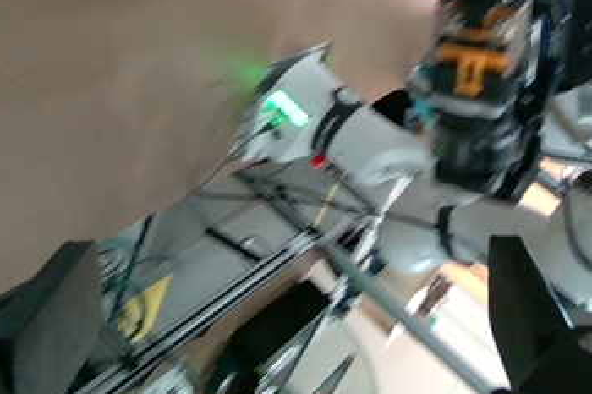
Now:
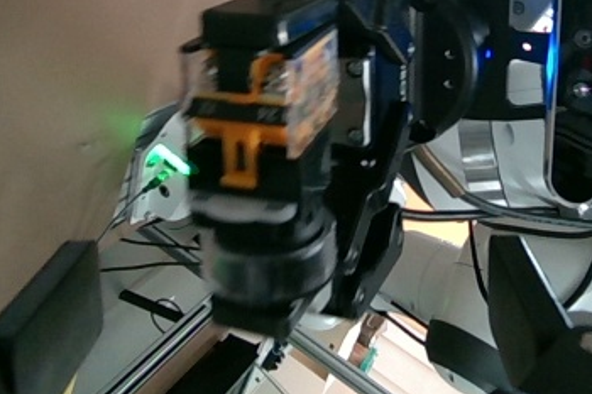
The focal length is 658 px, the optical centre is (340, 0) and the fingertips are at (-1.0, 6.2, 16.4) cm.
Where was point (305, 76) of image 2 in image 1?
[516, 27]
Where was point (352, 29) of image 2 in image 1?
out of view
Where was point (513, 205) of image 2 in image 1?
out of view
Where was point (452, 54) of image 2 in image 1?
[591, 27]
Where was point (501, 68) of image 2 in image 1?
out of view
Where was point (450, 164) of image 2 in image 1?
[573, 121]
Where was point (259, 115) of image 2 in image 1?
[486, 48]
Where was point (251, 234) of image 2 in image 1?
[469, 124]
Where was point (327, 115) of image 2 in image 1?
[520, 56]
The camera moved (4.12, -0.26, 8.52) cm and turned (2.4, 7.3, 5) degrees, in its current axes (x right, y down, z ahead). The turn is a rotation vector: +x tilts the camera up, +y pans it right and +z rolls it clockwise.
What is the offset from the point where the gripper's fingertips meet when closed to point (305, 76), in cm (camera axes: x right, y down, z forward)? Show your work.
In image 1: (516, 27)
Lens distortion: small
With the camera's turn undone = (516, 27) rotated by (-2.4, -7.3, -5) degrees = (432, 42)
Disparity in x = 432 − 305 = 127 px
Pixels from centre = 432 − 340 = 92 px
Depth = (focal length × move right − pixels from centre × move ahead) ÷ disparity = (658 × 4.12 − 92 × 8.52) ÷ 127 = (2710.96 − 783.84) ÷ 127 = 1927.12 ÷ 127 = 15.2 cm
Right of the camera = (x − centre x) × depth ÷ focal length = (305 − 340) × 15.2 ÷ 658 = -0.8 cm
Down from the camera = (y − centre y) × depth ÷ focal length = (76 − 0) × 15.2 ÷ 658 = 1.8 cm
Offset = (right, down, depth) − fingertips = (-0.8, 1.8, 15.2) − (-1.0, 6.2, 16.4) = (0.2, -4.4, -1.2) cm
Would the fingertips close on that exact spot? no
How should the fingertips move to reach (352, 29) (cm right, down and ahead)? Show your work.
In image 1: out of view, so can't triangulate
Depth ≈ 19.3 cm
Right of the camera = (x − centre x) × depth ÷ focal length = (352 − 340) × 19.3 ÷ 658 = 0.4 cm
Down from the camera = (y − centre y) × depth ÷ focal length = (29 − 0) × 19.3 ÷ 658 = 0.9 cm
Offset = (right, down, depth) − fingertips = (0.4, 0.9, 19.3) − (-1.0, 6.2, 16.4) = (1.4, -5.3, 2.9) cm
Would the fingertips close on that exact spot? no
